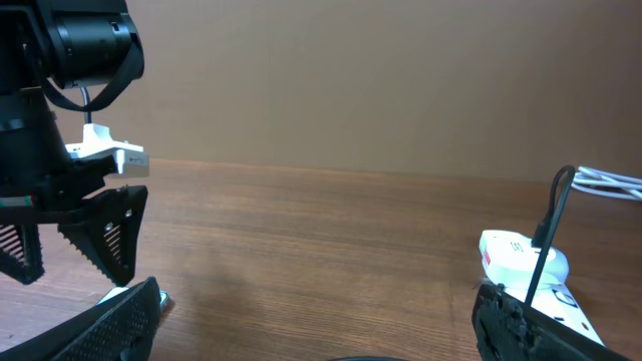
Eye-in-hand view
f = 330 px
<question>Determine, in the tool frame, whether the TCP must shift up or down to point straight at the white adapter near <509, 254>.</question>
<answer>In the gripper's frame, the vertical direction toward the white adapter near <509, 254> is down.</answer>
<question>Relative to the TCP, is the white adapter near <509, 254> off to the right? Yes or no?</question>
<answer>yes</answer>
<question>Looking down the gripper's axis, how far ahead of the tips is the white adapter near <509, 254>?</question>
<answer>The axial distance from the jaws to the white adapter near <509, 254> is 0.187 meters.</answer>
